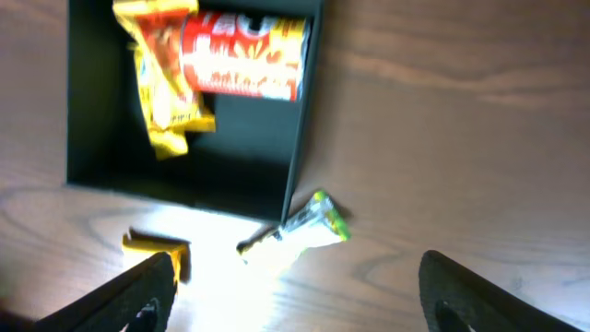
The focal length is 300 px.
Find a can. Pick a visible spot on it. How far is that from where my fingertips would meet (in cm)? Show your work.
Where the fingertips would meet: pixel (291, 274), depth ≈ 9.5 cm
Can: pixel (242, 52), depth ≈ 23.6 cm
Forward = object depth - fingertip depth = 23.6 - 9.5 = 14.1 cm
Right of the fingertips ≈ -3.9 cm
Down from the fingertips ≈ -12.4 cm
Distance = sqrt(forward^2 + right^2 + down^2) = sqrt(14.1^2 + (-3.9)^2 + (-12.4)^2) = 19.2 cm
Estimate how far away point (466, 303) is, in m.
0.070
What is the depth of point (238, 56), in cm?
23.7
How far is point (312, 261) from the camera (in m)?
0.344
